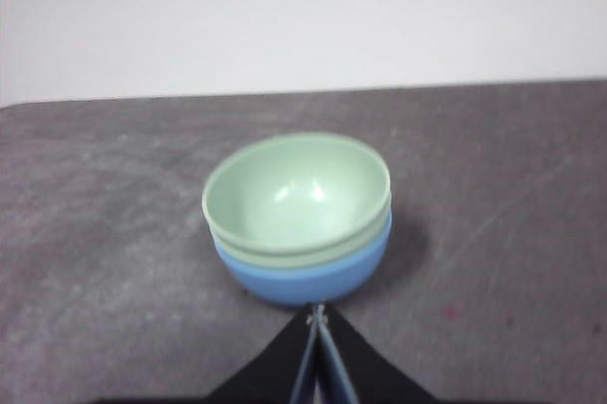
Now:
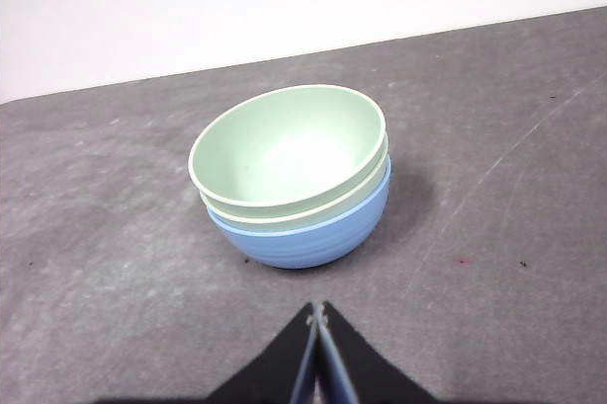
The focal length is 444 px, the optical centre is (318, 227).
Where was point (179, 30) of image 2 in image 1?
[195, 56]
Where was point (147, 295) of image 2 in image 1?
[146, 318]
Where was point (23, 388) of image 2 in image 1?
[17, 401]
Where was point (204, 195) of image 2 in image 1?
[213, 230]
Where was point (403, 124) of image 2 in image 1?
[403, 173]
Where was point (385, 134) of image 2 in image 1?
[389, 192]
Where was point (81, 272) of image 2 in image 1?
[81, 288]
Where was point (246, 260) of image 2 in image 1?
[245, 291]
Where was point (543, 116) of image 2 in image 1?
[535, 179]
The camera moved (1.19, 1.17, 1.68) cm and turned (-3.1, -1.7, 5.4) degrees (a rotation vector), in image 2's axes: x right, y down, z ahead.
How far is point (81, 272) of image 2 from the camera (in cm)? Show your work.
Match in image 1: (81, 288)
Lens distortion: small
Without the rotation = (81, 288) rotated by (3.1, 1.7, -5.4) degrees = (105, 284)
Shift in x = 105 - 81 = 24 px
Pixels from centre = 105 - 318 = -213 px
Depth = (focal length × move right - pixels from centre × move ahead) / shift = (444 × 1.19 - (-213) × 1.68) / 24 = (528.36 - (-357.84)) / 24 = 886.2 / 24 = 36.9 cm
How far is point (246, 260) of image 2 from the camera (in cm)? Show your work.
Match in image 1: (245, 291)
Lens distortion: small
Without the rotation = (245, 291) rotated by (3.1, 1.7, -5.4) degrees = (264, 272)
Shift in x = 264 - 246 = 18 px
Pixels from centre = 264 - 318 = -54 px
Depth = (focal length × move right - pixels from centre × move ahead) / shift = (444 × 1.19 - (-54) × 1.68) / 18 = (528.36 - (-90.72)) / 18 = 619.08 / 18 = 34.4 cm
